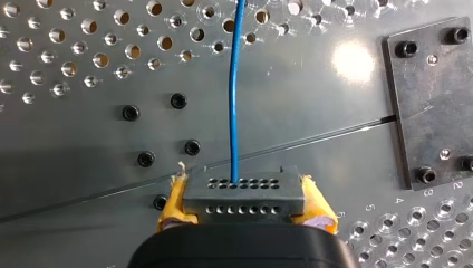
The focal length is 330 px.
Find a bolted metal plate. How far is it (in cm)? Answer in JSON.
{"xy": [432, 95], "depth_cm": 20.7}
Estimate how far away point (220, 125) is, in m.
0.21
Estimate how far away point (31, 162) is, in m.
0.21
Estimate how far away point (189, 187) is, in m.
0.12
